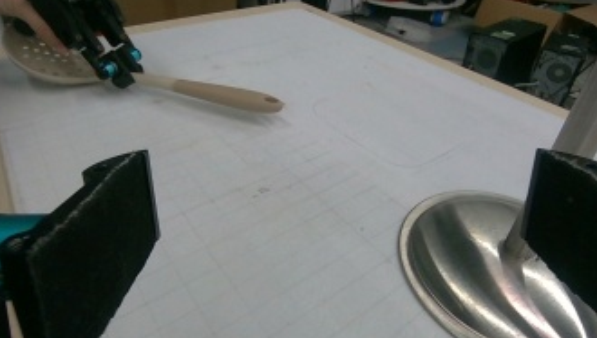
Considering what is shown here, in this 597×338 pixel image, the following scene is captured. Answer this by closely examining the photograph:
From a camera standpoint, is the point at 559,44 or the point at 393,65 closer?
the point at 393,65

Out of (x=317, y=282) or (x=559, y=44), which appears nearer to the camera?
(x=317, y=282)

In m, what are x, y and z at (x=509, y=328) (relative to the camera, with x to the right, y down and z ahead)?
(0.118, 0.089, 0.225)

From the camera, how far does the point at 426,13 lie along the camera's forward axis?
284.6 cm

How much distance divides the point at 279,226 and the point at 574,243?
0.218 metres

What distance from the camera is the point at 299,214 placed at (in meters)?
0.295

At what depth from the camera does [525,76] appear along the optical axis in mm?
1768

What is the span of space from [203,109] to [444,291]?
0.290m

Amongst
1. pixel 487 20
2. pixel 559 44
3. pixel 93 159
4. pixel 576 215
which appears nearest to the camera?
pixel 576 215

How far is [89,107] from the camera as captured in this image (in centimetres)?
40.8

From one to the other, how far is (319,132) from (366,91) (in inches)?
4.55

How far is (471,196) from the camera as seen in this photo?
314 mm

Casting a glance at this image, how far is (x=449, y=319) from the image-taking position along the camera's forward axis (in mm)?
229

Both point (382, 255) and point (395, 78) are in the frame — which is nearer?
point (382, 255)

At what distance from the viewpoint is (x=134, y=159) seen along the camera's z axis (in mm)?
81

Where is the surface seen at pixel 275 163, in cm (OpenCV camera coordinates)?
(-2.0, -0.5, 34.4)

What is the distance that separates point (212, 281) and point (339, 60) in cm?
38.1

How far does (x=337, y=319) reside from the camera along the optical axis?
0.230 meters

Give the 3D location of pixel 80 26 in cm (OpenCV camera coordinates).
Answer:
(-21.9, -14.4, 38.5)

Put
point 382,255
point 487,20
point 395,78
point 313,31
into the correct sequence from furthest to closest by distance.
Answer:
point 487,20 → point 313,31 → point 395,78 → point 382,255

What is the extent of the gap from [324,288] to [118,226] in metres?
0.189

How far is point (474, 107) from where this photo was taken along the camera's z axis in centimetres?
44.4

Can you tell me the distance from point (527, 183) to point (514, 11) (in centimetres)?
255.1
